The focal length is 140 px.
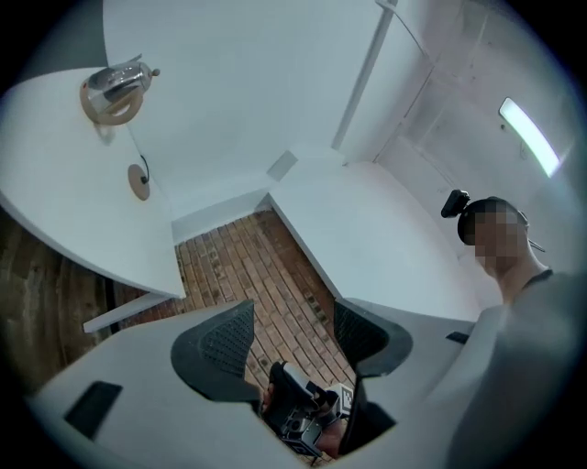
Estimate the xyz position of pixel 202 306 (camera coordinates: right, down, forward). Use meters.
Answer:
(-0.501, 0.408, 0.625)

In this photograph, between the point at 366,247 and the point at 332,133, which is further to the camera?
the point at 332,133

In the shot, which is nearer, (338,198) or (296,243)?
(296,243)

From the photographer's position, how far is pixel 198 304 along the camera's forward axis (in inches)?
24.59

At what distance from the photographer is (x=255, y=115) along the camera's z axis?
60.6 cm

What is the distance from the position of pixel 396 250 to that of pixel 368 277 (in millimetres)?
403

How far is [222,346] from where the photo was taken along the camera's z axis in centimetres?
5.5

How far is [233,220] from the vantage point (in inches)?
37.10

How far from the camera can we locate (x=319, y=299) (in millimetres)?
791

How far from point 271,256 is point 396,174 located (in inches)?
74.07

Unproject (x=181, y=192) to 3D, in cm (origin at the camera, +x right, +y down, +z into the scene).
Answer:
(-69.1, -24.4, 69.6)

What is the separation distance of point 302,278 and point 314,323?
0.278 m

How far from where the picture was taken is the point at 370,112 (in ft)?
2.847

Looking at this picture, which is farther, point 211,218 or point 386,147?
point 386,147

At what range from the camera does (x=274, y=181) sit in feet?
3.094

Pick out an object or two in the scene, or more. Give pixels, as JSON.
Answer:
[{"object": "kettle", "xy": [115, 91]}]

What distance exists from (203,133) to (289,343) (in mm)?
1183

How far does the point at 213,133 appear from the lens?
559mm
